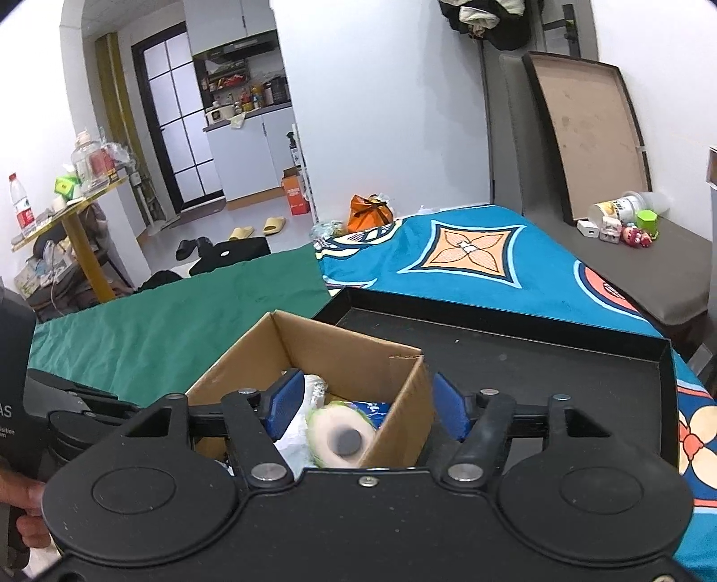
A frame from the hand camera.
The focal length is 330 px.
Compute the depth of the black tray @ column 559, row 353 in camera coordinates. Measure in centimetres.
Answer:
I'd estimate 31.6 cm.
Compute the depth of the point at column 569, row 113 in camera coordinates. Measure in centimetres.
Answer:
I'd estimate 60.9 cm.
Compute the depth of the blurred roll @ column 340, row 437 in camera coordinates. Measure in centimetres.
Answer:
I'd estimate 22.1 cm.
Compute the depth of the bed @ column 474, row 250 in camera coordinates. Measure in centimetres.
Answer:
I'd estimate 53.7 cm.
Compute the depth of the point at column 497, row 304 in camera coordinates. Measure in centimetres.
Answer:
I'd estimate 41.9 cm.
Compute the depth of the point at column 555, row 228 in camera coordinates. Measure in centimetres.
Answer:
I'd estimate 63.6 cm.
